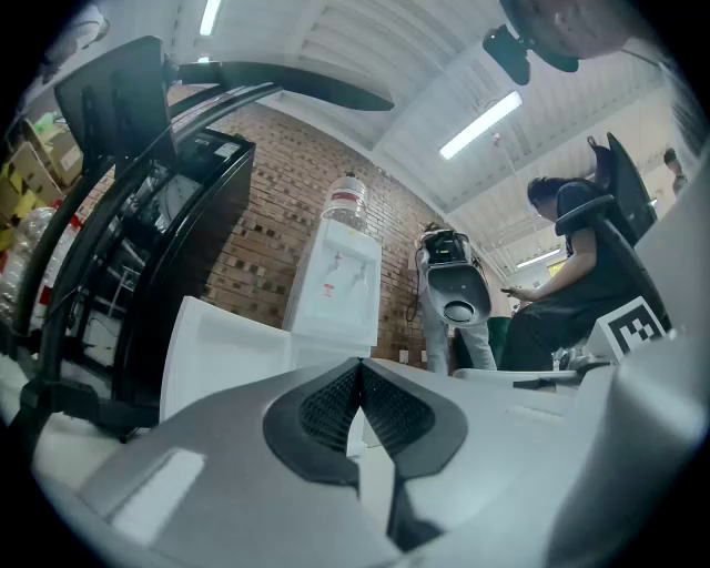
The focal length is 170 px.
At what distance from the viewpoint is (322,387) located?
0.235ft

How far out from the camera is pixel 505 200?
2.26 m

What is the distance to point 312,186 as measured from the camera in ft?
3.76

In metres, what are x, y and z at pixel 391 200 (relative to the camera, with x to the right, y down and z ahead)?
(0.369, -0.882, 1.718)

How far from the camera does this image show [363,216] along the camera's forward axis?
32.27 inches

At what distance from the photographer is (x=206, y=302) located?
1.955 ft

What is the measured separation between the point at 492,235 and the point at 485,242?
244 mm

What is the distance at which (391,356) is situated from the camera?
42.19 inches

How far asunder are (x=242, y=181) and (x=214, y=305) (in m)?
0.56

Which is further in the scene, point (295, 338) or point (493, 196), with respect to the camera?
point (493, 196)

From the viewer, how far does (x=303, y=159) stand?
118.7 cm

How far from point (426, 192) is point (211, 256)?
9.624 ft

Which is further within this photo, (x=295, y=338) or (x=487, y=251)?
(x=487, y=251)

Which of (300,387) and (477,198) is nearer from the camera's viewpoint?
(300,387)

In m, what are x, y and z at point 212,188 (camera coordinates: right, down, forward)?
(-0.446, -0.285, 0.380)

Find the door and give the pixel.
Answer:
[222,354]

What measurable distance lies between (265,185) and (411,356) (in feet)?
5.19

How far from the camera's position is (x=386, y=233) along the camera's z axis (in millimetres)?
1468
